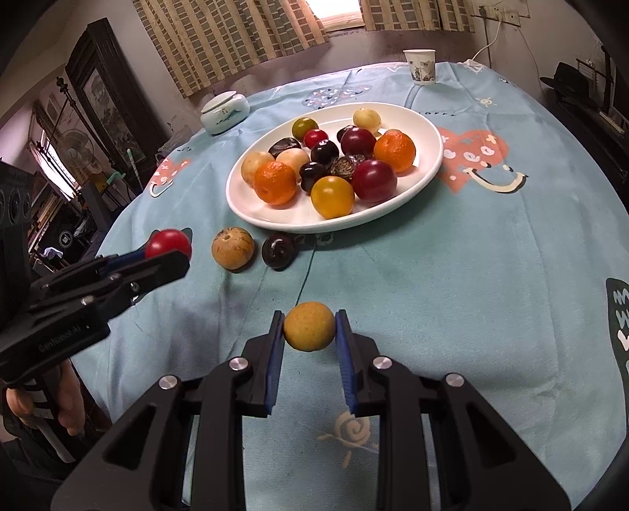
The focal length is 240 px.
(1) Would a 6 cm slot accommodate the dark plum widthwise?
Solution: yes
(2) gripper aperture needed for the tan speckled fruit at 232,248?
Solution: 4.1 cm
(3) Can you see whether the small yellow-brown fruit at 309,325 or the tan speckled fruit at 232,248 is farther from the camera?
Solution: the tan speckled fruit
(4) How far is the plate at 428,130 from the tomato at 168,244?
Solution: 27.7 cm
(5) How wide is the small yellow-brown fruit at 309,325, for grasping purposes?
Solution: 2.4 cm
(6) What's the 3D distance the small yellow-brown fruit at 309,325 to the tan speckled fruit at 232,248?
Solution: 13.3 cm
